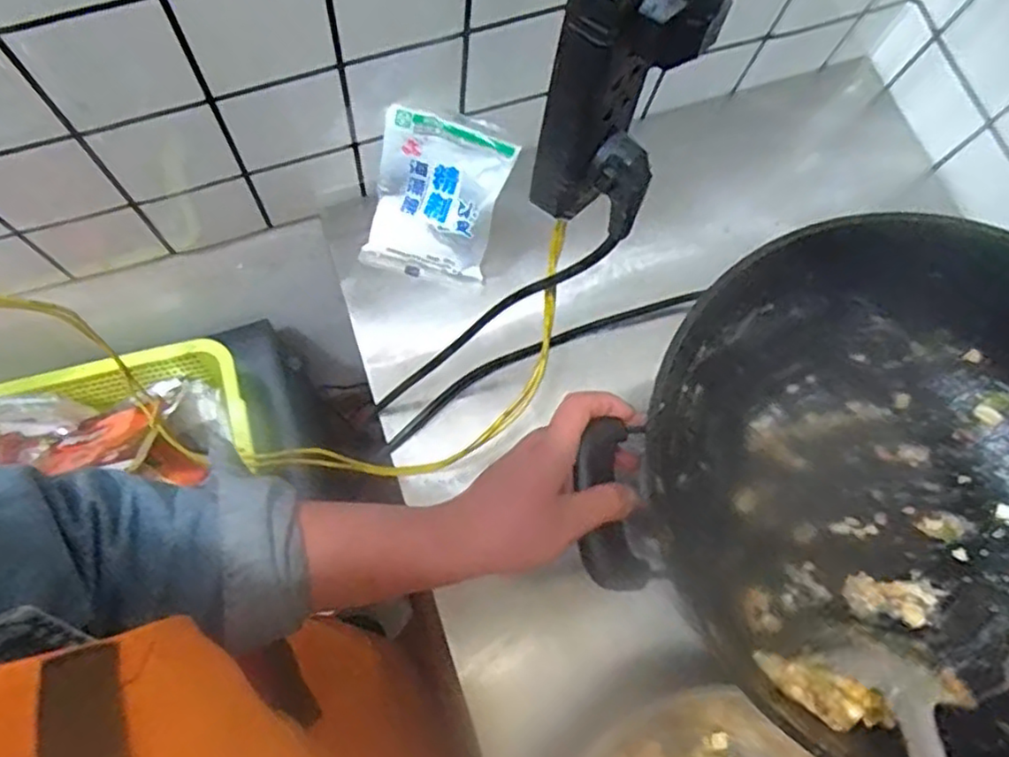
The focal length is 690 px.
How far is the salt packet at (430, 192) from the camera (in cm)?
62.1
